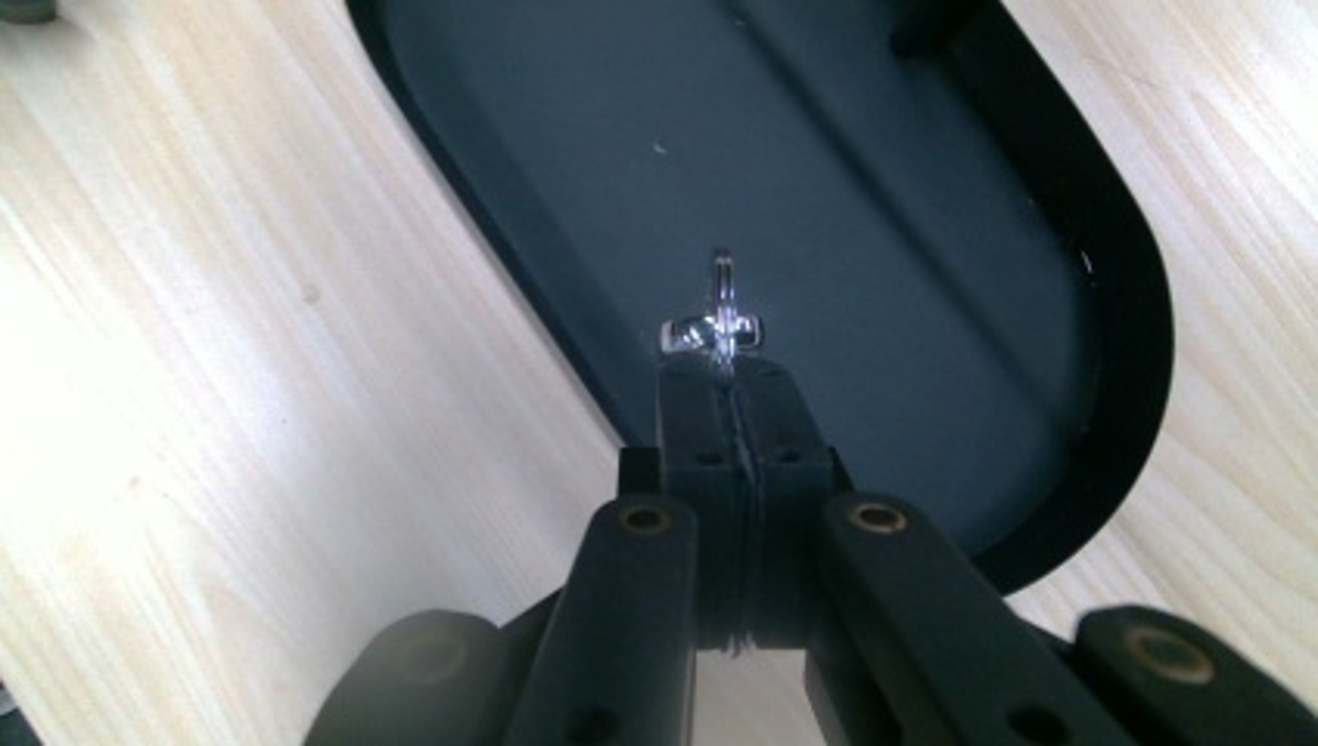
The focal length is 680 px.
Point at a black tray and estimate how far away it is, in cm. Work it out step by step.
Location: (651, 132)
Edges: (575, 369), (1039, 62)
Size in pixels = √((1039 - 575)² + (369 - 62)²) = 556 px
Actual size ≈ 16.6 cm
Depth = focal length · actual size / size in pixels = 680 · 16.6 / 556 = 20.3 cm
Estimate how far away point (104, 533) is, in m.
0.216
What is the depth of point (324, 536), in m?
0.216
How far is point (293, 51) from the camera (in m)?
0.219
